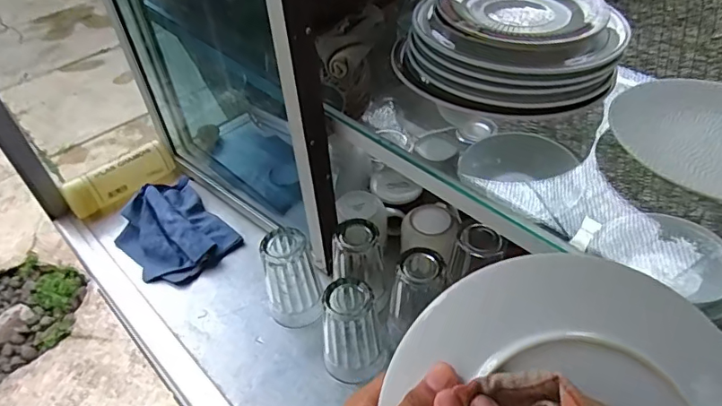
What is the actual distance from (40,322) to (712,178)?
2.297m

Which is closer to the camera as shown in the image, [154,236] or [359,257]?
[359,257]

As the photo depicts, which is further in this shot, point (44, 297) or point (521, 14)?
point (44, 297)

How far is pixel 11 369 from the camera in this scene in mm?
1953

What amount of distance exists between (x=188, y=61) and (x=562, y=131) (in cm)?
62.8

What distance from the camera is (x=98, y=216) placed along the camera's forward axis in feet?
2.792

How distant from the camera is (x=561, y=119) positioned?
2.544ft

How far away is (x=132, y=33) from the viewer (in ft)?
2.518

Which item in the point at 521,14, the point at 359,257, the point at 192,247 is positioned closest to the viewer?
the point at 521,14

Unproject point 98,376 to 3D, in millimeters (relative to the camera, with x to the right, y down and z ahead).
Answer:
(-963, 637, 1874)

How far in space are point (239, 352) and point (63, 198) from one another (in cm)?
42.8

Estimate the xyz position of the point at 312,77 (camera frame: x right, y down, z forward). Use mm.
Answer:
(-48, -125, 510)

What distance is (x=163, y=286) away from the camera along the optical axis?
73.7 centimetres

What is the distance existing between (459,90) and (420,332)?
375 mm

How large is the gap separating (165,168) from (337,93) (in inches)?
12.97

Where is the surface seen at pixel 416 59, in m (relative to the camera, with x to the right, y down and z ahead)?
(0.063, -0.164, 0.582)

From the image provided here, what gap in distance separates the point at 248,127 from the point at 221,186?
0.560 feet

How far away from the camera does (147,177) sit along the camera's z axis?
2.857ft

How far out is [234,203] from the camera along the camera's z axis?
84.7 cm

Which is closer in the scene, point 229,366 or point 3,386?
point 229,366

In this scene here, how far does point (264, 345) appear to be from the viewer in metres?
0.665

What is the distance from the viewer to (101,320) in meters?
2.000

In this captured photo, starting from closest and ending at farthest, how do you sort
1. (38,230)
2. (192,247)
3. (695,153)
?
(695,153), (192,247), (38,230)
